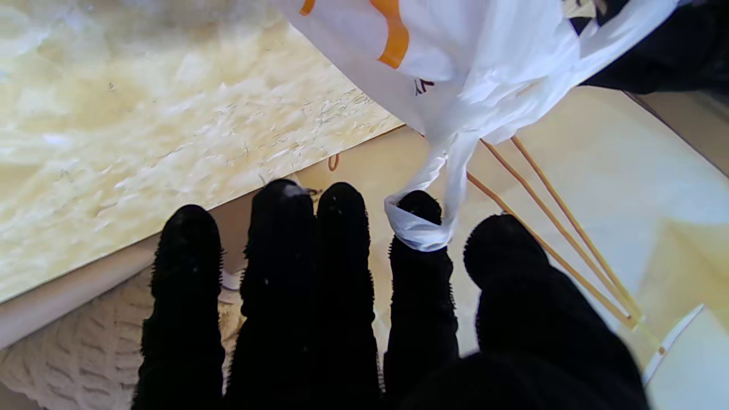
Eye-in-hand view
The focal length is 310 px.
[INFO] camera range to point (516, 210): 46.7 centimeters
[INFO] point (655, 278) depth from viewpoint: 43.3 centimeters
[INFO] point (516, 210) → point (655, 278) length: 20.7 centimeters
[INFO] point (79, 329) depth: 29.9 centimeters
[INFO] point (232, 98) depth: 24.4 centimeters
